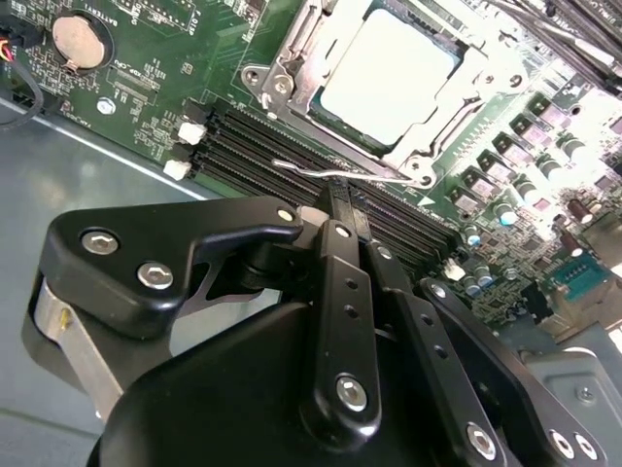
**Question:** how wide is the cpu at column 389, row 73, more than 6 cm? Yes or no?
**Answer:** no

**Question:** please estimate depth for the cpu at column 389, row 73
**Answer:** 0.151 m

